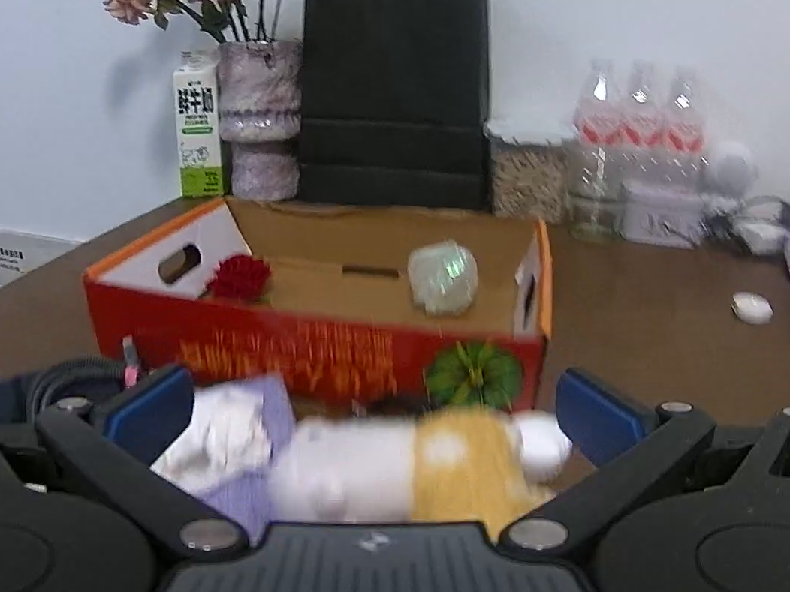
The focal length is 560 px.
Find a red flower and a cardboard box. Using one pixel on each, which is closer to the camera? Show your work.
Red flower: pixel (239, 277), depth ≈ 49.6 cm
Cardboard box: pixel (339, 325), depth ≈ 32.3 cm
Compare the depths: 32.3 < 49.6
Closer to the camera: cardboard box
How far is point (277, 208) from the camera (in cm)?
56.7
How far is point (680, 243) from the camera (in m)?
0.638
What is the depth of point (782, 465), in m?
0.069
